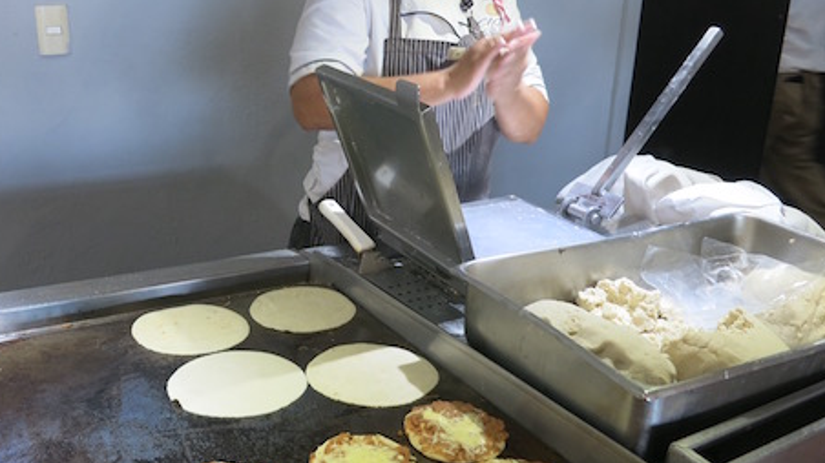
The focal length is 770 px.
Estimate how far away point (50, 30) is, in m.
2.268
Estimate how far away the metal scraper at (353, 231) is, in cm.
155.1
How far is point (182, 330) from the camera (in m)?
1.400
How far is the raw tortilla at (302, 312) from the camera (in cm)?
148.1
